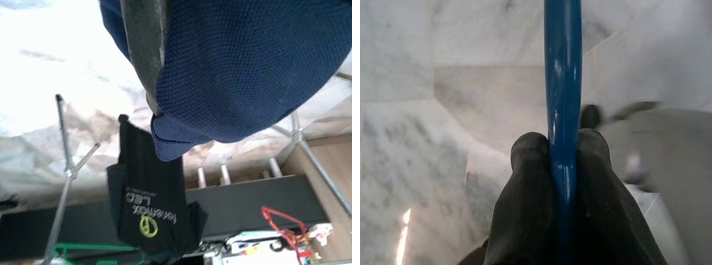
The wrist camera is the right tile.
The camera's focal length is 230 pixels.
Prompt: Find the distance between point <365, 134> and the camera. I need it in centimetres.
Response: 69.6 cm

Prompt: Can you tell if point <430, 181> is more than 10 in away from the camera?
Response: Yes

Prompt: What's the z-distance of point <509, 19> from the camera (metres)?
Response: 0.594 m

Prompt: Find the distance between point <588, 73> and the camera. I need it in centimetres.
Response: 59.5 cm

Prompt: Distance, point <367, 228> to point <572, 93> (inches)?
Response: 36.4 in

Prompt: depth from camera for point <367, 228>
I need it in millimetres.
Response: 737 mm

